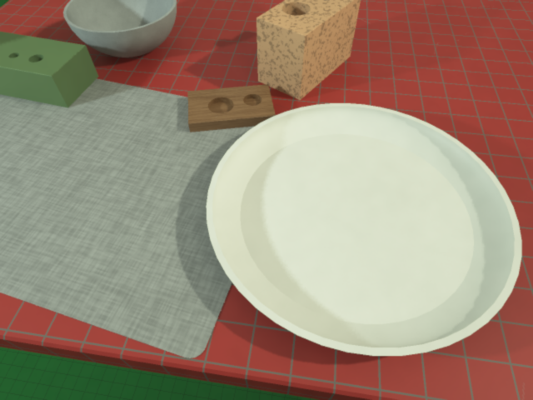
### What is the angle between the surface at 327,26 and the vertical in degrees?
1

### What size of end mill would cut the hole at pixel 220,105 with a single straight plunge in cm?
2.6

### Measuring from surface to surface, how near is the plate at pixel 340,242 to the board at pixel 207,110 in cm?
1.6

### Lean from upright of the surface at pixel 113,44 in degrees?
21

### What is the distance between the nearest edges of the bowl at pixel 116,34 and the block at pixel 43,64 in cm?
1.1

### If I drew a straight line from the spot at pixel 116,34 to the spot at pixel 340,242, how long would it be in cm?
31.5

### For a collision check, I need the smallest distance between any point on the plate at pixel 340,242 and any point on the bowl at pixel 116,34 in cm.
17.7

